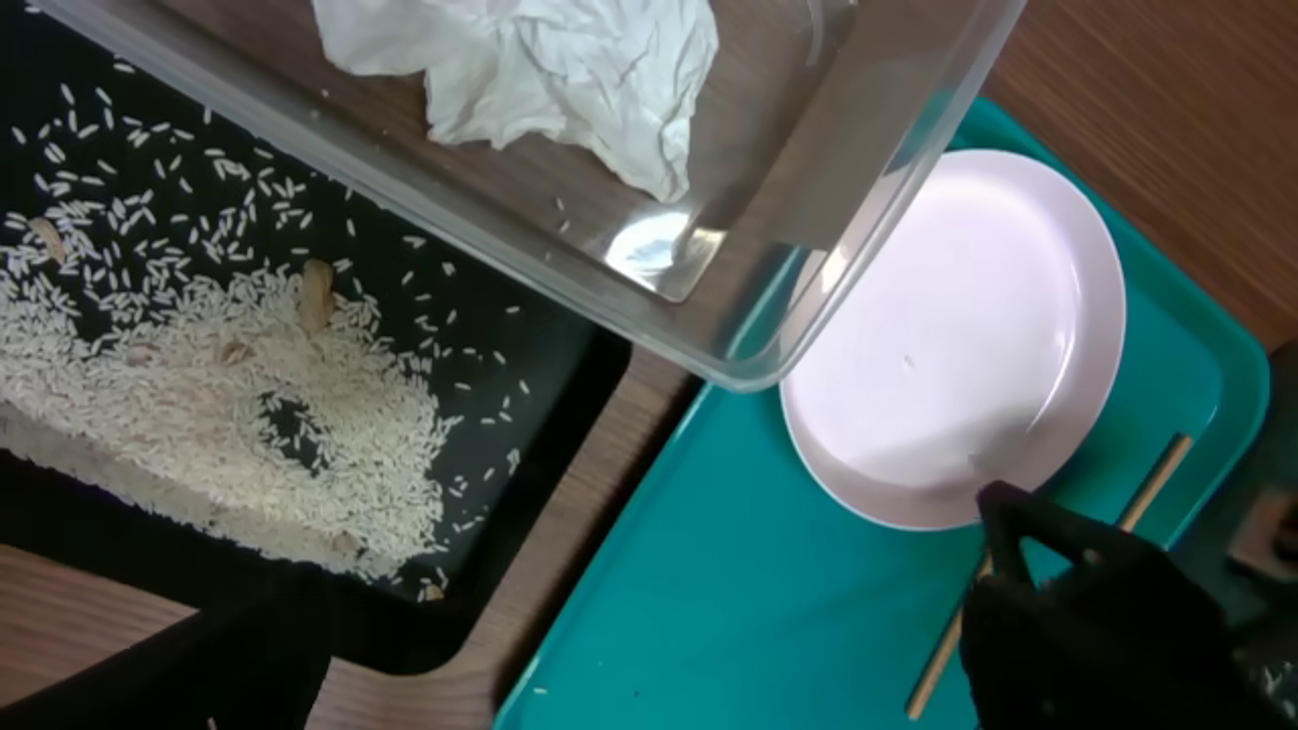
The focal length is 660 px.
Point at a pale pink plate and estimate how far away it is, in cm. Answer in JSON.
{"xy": [954, 347], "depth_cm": 33.8}
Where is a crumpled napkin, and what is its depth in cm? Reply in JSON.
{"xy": [548, 74], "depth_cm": 26.0}
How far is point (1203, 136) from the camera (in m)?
0.345
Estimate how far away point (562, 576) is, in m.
0.325
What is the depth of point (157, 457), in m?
0.272
